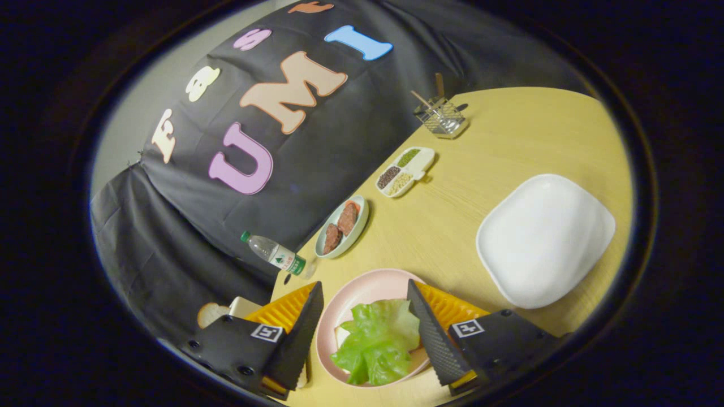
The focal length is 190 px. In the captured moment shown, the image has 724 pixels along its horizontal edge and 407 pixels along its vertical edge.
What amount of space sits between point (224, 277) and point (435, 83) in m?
1.414

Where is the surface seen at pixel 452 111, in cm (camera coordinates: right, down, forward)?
(20.3, -26.9, 34.0)

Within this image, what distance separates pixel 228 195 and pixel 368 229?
72.8 cm

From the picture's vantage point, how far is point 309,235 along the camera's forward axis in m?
0.848

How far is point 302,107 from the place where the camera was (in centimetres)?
59.5

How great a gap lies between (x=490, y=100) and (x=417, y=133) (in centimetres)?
32.5

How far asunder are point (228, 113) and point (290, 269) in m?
0.794

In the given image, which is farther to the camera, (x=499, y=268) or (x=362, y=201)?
(x=362, y=201)

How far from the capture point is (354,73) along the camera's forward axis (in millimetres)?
552

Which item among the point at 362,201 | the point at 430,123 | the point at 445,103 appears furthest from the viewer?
the point at 362,201

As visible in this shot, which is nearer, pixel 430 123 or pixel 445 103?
pixel 445 103

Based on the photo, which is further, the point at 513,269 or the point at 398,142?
the point at 398,142

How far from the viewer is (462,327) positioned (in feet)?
0.201

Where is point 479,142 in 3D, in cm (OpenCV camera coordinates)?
(23.0, -16.0, 30.1)

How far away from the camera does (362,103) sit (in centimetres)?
62.4

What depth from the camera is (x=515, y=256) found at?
131 mm

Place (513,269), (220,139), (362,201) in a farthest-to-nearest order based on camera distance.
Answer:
(220,139)
(362,201)
(513,269)

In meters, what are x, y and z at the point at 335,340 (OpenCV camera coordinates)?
(-0.047, 0.231, 0.217)

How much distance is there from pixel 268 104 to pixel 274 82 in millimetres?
120

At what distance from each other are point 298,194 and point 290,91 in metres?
0.516

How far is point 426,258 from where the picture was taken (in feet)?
0.773

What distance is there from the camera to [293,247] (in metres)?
0.861

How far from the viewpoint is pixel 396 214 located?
0.370 meters
